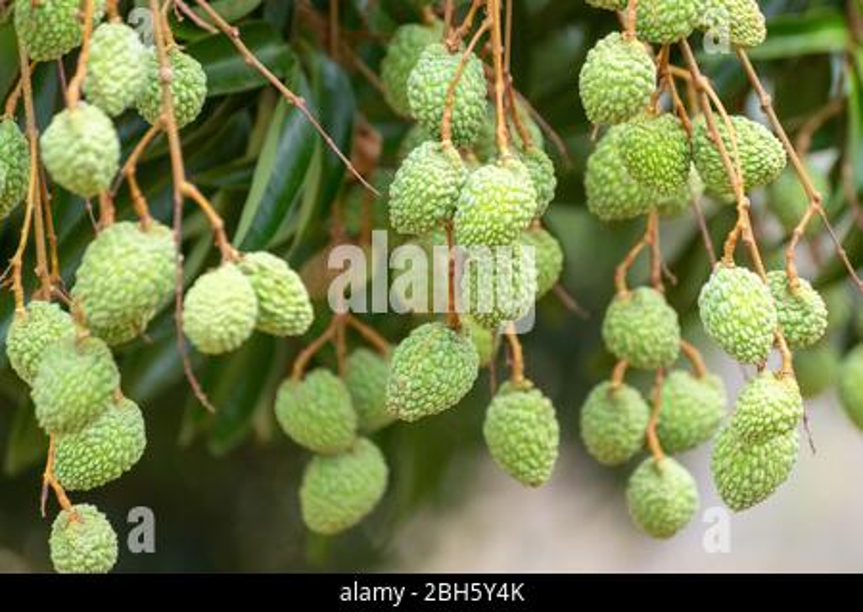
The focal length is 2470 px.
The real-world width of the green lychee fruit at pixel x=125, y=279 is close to 0.03 m.
